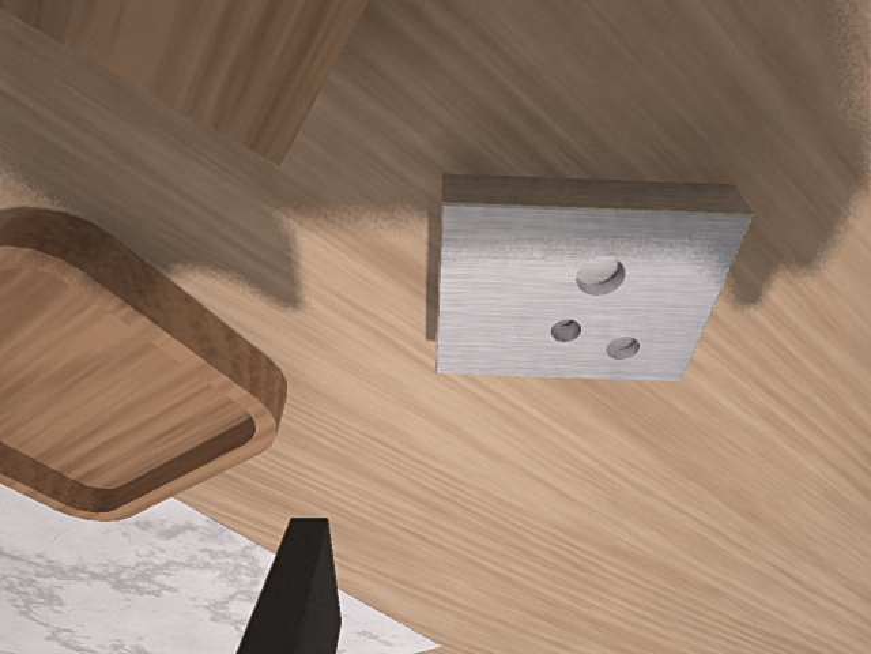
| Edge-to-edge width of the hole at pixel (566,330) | 0.3 in |
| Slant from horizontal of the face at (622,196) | 90° |
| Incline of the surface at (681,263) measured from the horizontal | 0° |
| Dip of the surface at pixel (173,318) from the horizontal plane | 90° |
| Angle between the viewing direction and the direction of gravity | 42° |
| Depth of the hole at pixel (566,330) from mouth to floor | 0.2 in |
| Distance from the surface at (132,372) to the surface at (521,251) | 4.5 in |
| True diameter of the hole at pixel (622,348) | 0.3 in |
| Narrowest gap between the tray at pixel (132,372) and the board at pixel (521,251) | 1.8 in |
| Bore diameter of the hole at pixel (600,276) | 0.4 in |
